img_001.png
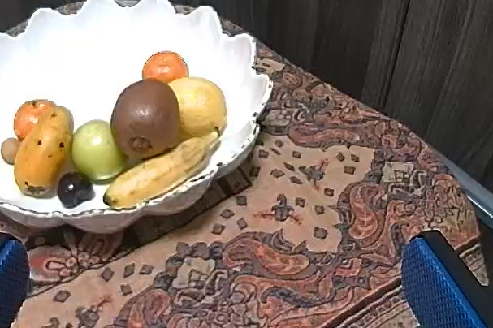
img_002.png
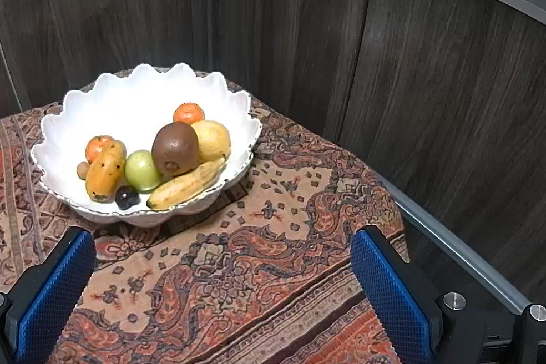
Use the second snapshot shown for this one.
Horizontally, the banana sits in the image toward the left.
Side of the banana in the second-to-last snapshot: left.
